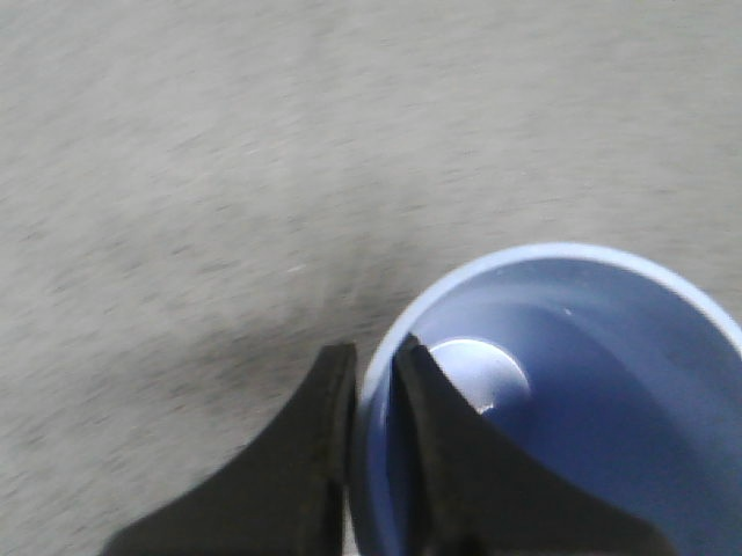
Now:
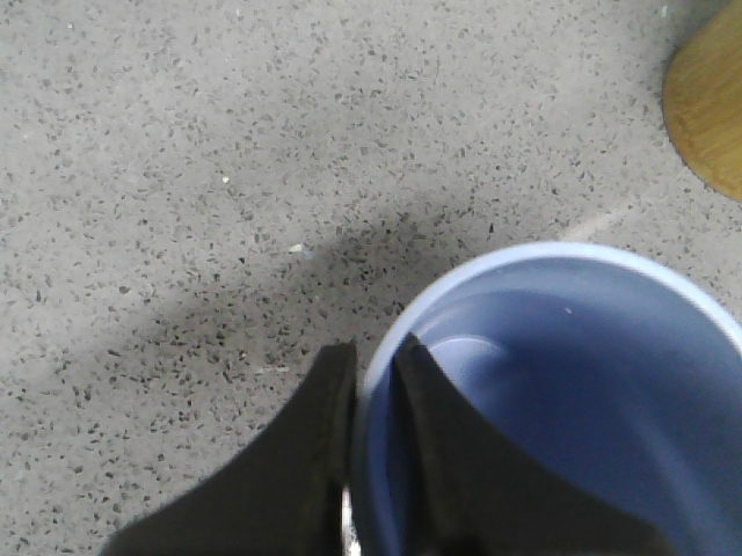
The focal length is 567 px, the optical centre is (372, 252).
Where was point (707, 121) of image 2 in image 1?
out of view
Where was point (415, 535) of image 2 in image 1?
on the gripper
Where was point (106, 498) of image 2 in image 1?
hidden
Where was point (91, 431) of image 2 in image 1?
hidden
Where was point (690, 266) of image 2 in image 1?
out of view
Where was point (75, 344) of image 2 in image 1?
hidden
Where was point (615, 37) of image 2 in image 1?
out of view
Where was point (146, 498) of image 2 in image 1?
hidden
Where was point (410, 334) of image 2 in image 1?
on the gripper
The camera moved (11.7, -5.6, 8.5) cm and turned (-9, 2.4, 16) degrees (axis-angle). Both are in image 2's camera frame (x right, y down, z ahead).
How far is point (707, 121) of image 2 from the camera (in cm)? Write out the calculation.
In image 1: out of view, so can't triangulate
Depth by eye ≈ 20.5 cm
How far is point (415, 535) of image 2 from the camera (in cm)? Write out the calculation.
In image 1: it moves with the camera, so can't triangulate
Depth by eye ≈ 8.0 cm
